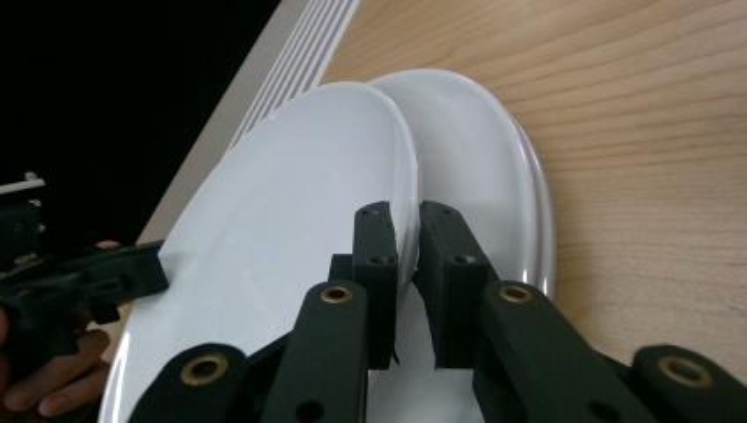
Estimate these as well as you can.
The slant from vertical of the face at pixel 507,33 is 90 deg.
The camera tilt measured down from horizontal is 36 deg.
